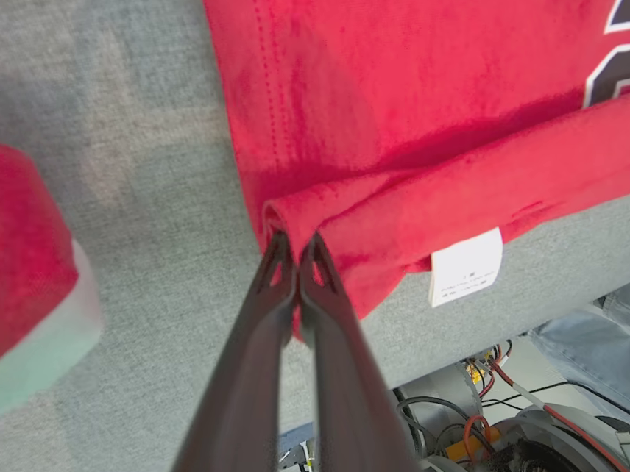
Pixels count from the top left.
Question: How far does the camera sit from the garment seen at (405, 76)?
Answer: About 0.115m.

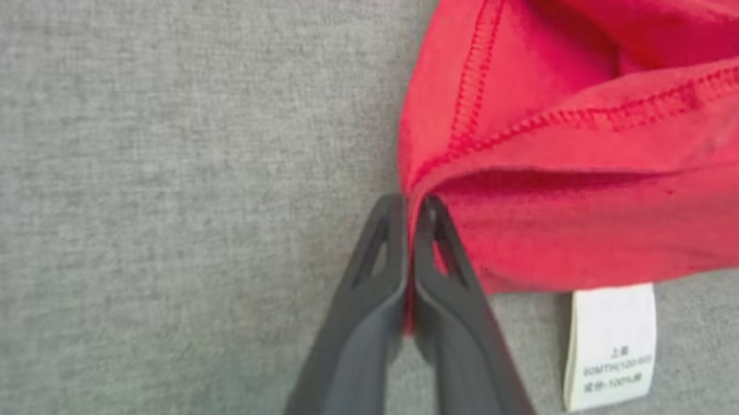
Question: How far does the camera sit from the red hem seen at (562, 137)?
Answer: About 0.120m.

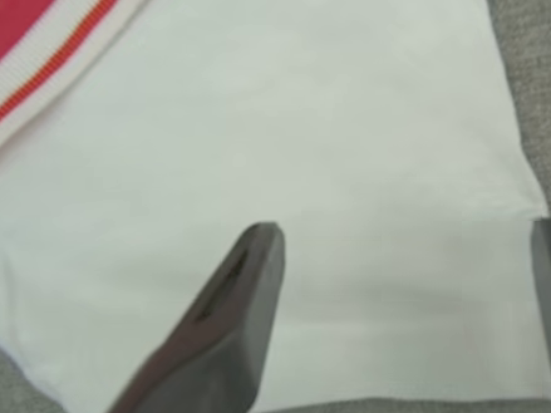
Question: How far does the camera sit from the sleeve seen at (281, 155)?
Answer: About 0.131m.

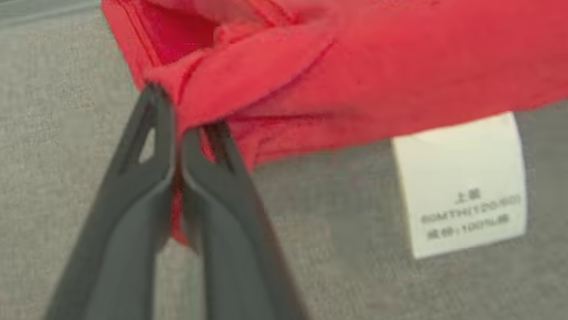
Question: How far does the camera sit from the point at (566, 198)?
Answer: About 0.258m.

